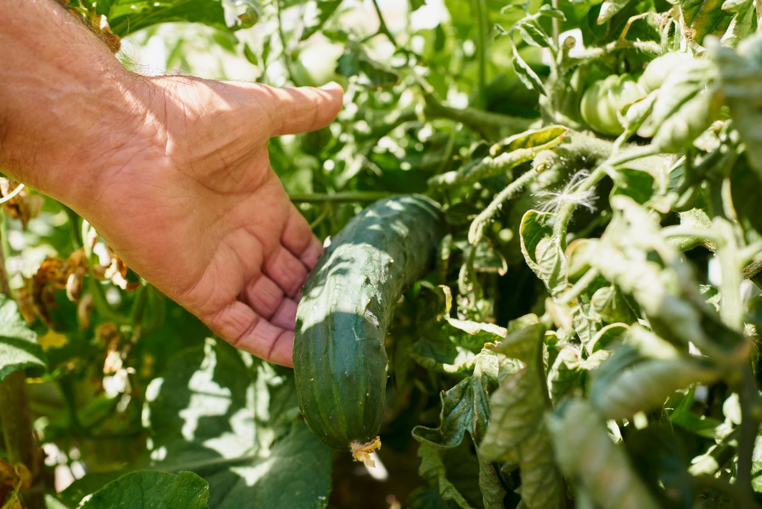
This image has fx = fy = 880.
what depth is the green cucumber at
[m] A rough figure will do. Reply in plain English. I'd say 0.52 meters.
what is distance of the point at (231,179) to the camera
[m] A rough figure will do. Reply in plain English. The depth is 0.63 meters.
Which has more distance from the camera: the point at (290,224) or the green tomato at (609,102)? Reply in plain English. It's the point at (290,224).
